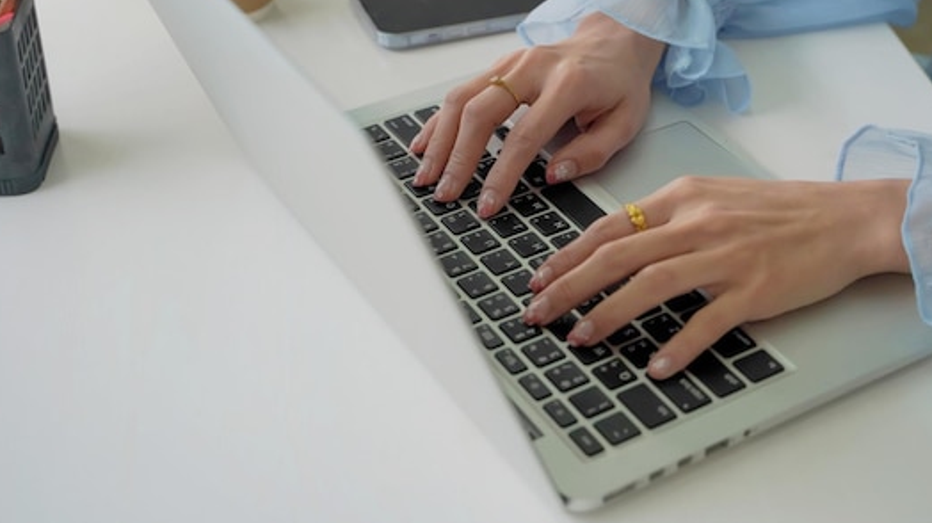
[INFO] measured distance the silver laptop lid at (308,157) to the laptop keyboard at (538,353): 13.1 cm
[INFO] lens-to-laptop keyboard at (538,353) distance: 80.8 cm
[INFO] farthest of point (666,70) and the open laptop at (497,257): point (666,70)
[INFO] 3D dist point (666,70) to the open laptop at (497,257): 18.0 cm
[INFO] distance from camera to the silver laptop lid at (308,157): 75.7 cm
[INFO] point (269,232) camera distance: 88.1 cm
